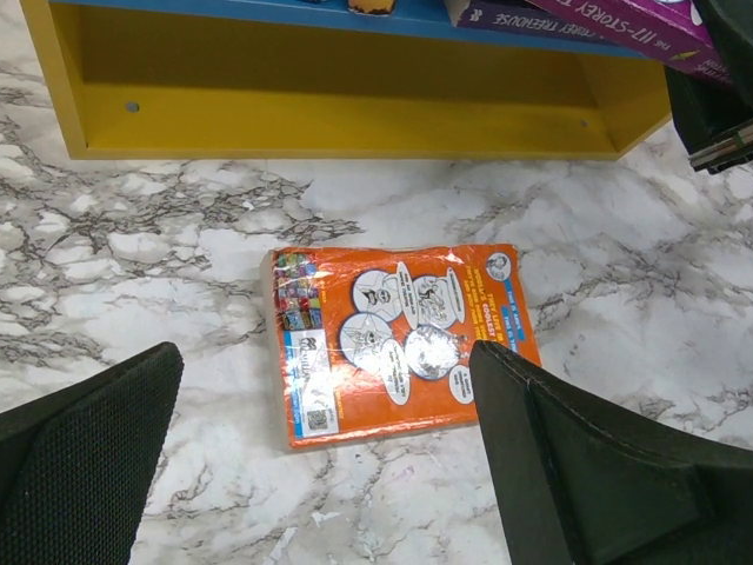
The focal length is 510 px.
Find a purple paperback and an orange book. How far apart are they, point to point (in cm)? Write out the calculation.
Purple paperback: pixel (654, 26), depth ≈ 25.6 cm
Orange book: pixel (380, 314), depth ≈ 35.3 cm
Gap across the image ≈ 20.1 cm
Depth gap = 35.3 − 25.6 = 9.7 cm
Total distance = √(gap across the image² + depth gap²) = √(20.1² + 9.7²) = 22.3 cm
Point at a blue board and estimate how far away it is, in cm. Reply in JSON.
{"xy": [415, 24], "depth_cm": 30.0}
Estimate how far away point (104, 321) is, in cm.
32.3
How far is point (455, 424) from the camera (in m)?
0.35
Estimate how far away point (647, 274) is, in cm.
48.4
